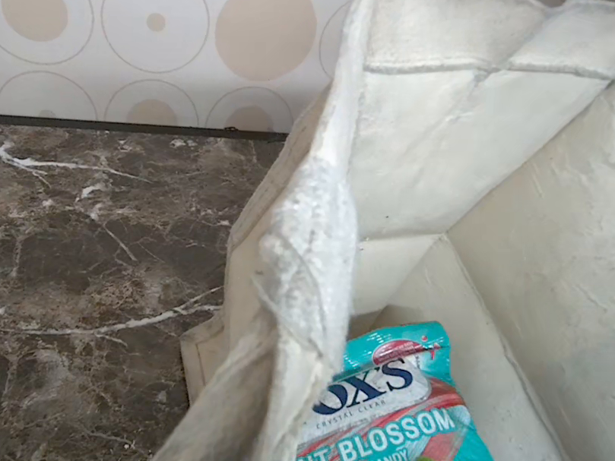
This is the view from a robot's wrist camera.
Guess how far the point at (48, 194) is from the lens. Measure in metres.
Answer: 0.435 m
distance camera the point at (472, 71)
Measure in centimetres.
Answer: 19.6 cm
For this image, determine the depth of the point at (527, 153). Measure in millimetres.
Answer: 261 mm
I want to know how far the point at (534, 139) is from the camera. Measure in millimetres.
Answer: 252 mm
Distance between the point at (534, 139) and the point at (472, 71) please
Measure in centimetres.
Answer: 7.3 cm
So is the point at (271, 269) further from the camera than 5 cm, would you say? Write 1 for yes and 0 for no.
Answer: 1
